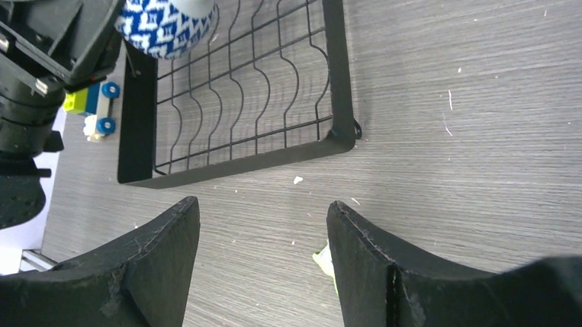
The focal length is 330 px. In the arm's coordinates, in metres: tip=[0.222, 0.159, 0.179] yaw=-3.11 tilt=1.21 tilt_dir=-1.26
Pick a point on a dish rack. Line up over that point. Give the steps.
Dish rack: at (238, 109)
Going straight down, the gripper lands at: (382, 225)
Gap right in the picture ≈ -0.157 m
Gap up in the picture ≈ 0.145 m
Picture right, in the arm's axes = (cos(yaw), sin(yaw)) = (cos(-3.11), sin(-3.11)) = (-1.000, -0.032)
Picture up, in the arm's axes = (-sin(yaw), cos(yaw)) = (0.032, -1.000)
Move = gap right * picture right + gap up * picture up = -0.157 * (-1.000, -0.032) + 0.145 * (0.032, -1.000) = (0.162, -0.140) m
Goal = tip + move = (0.222, 0.159) + (0.162, -0.140) = (0.384, 0.019) m
Length of the move = sqrt(0.162^2 + (-0.140)^2) = 0.214 m
Lined up to begin with (within 0.02 m)? 0.214 >= 0.02, so no
